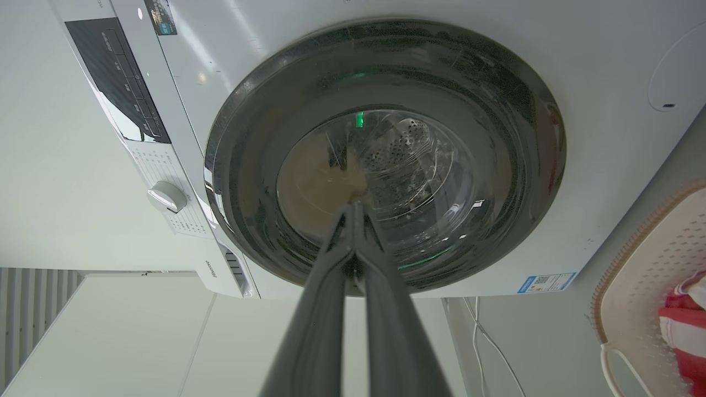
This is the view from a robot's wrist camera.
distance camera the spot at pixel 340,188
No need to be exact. Approximately 46 cm.
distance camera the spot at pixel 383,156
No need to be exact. Approximately 43 cm.
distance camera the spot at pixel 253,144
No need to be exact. Approximately 34 cm.
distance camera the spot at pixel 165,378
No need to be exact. Approximately 130 cm.
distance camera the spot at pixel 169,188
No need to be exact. Approximately 44 cm.
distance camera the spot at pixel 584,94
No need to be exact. Approximately 33 cm.
